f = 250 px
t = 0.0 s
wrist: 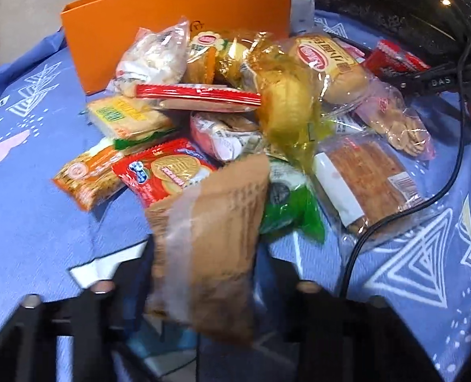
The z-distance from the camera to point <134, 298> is 7.2 centimetres.
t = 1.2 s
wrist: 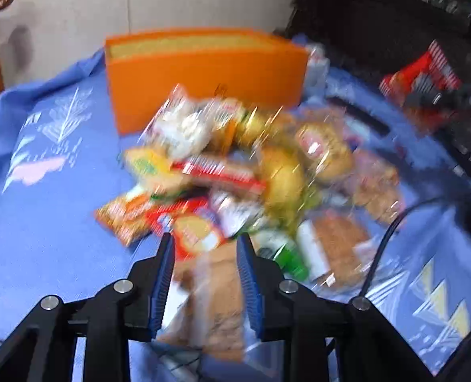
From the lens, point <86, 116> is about 36.0 centimetres away.
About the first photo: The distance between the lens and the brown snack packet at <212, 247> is 9.5 centimetres.
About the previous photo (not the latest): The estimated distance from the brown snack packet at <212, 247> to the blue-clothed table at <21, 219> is 17.1 centimetres.
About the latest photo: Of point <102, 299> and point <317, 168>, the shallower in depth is point <102, 299>.
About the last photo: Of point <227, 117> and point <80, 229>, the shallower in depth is point <80, 229>.
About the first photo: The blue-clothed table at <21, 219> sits 14.3 centimetres from the camera.
